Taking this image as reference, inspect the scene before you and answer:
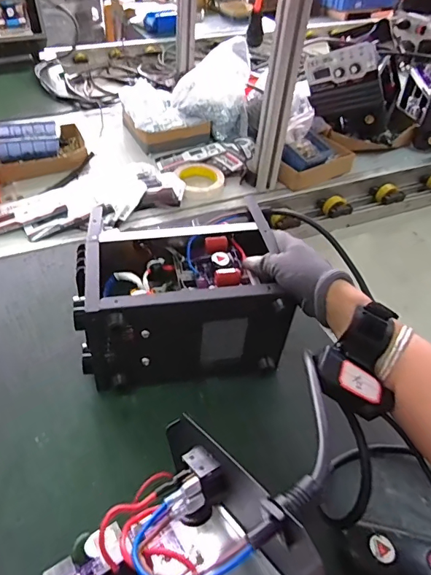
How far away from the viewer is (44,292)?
627 millimetres

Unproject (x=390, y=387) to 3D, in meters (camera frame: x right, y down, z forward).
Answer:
(0.145, 0.079, 0.400)

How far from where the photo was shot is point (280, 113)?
0.743 meters

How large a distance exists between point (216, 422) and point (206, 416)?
1.2 centimetres

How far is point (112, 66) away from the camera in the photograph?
149.5 centimetres

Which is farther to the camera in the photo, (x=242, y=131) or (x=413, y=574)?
(x=242, y=131)

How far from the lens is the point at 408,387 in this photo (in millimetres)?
385

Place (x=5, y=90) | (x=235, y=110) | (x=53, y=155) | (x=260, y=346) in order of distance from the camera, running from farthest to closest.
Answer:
(x=5, y=90), (x=235, y=110), (x=53, y=155), (x=260, y=346)

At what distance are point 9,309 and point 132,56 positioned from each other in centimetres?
132.6

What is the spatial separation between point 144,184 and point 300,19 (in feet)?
1.301

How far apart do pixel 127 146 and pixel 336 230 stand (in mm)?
508

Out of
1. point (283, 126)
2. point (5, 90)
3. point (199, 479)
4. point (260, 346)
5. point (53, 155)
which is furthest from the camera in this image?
point (5, 90)

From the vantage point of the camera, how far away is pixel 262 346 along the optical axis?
1.780 ft

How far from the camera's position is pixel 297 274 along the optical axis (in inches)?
17.64

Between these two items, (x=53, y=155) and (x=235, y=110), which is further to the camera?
(x=235, y=110)

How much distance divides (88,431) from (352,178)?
74.6 cm

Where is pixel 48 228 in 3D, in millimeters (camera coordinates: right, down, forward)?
(-301, -109, 717)

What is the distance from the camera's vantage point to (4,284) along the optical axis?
0.630 meters

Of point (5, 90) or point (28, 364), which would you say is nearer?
point (28, 364)

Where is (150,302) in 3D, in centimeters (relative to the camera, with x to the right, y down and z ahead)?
(-7.1, 1.2, 45.2)

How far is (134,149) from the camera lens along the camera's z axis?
0.942 metres

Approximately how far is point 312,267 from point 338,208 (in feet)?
1.676

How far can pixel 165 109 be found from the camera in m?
0.960
